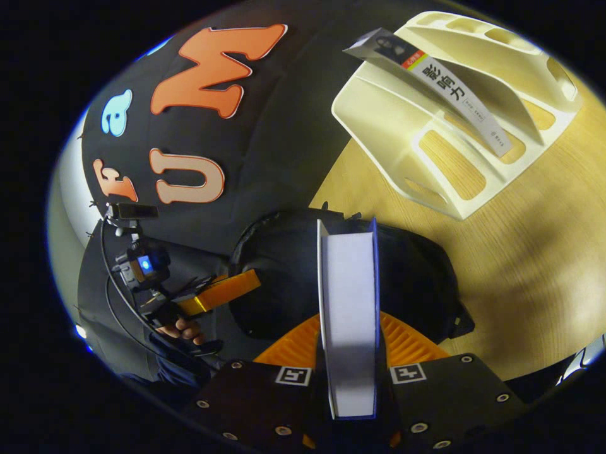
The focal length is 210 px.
distance camera to pixel (259,150): 61 cm
nearest pick (pixel (322,276), pixel (335,188)): pixel (322,276)
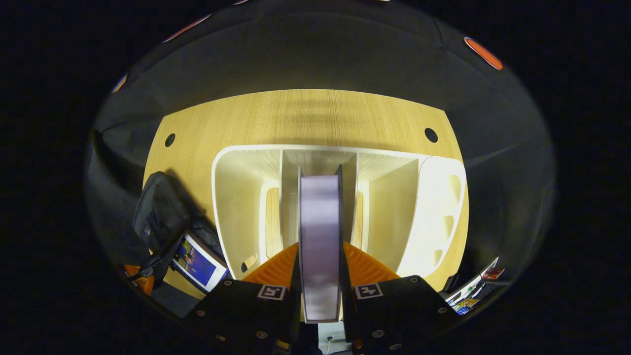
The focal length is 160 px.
distance camera to pixel (289,158): 18 cm
nearest pick (pixel (406,117), pixel (424,196)): pixel (424,196)
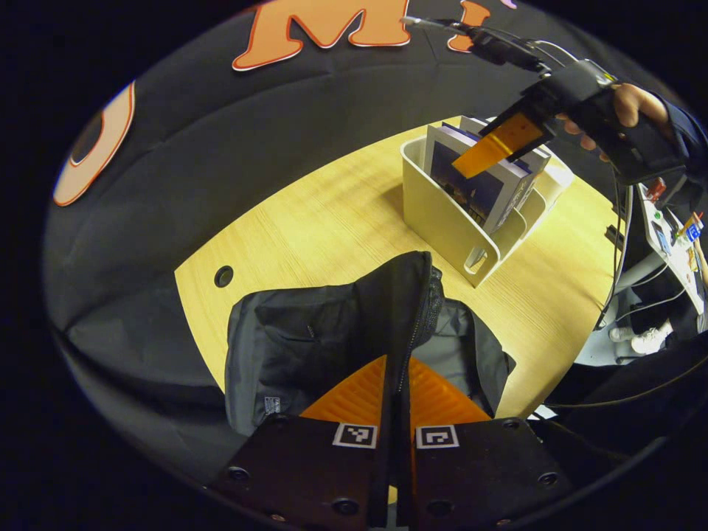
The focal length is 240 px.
distance camera to pixel (266,226): 59 cm
nearest pick (pixel (318,277), pixel (512,229)): pixel (512,229)
